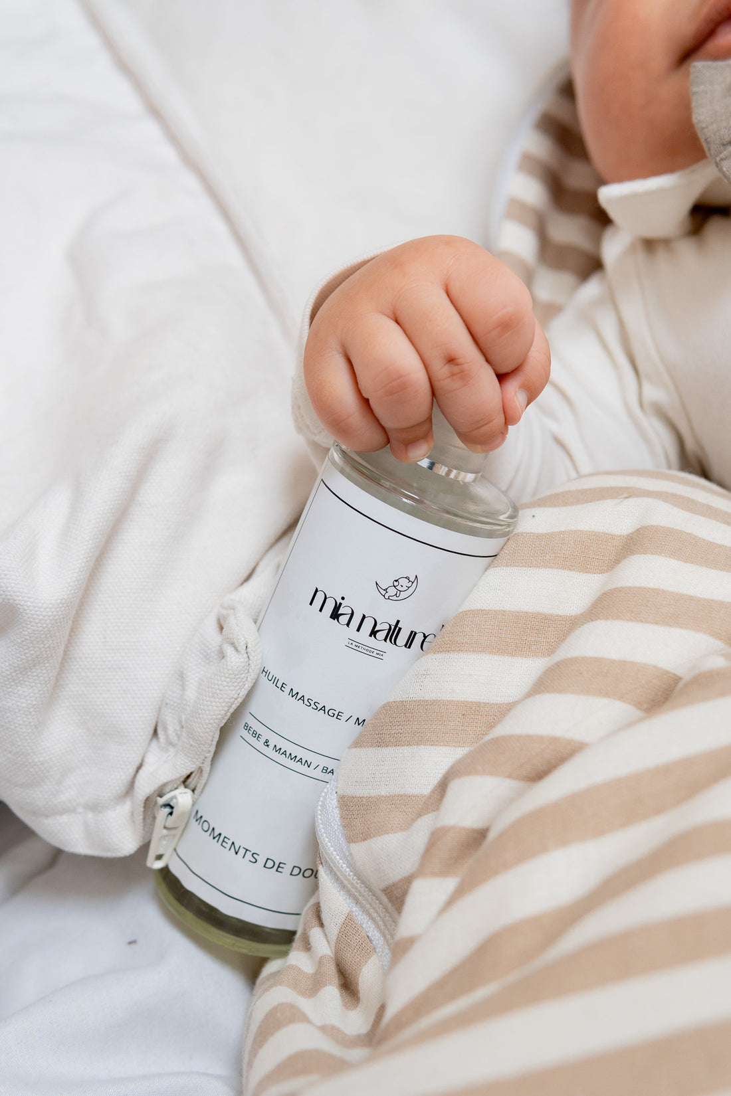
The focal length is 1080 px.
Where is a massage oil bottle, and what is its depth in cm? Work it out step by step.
Location: (323, 679)
Opposite edges: (197, 930), (450, 430)
Apparent size = √((450 − 197)² + (930 − 430)²) = 560 px
Real size ≈ 13.0 cm
Depth = focal length × real size / apparent size = 1080 × 13.0 / 560 = 25.1 cm
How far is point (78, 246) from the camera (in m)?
0.30
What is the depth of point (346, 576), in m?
0.24
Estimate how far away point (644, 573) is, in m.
0.23
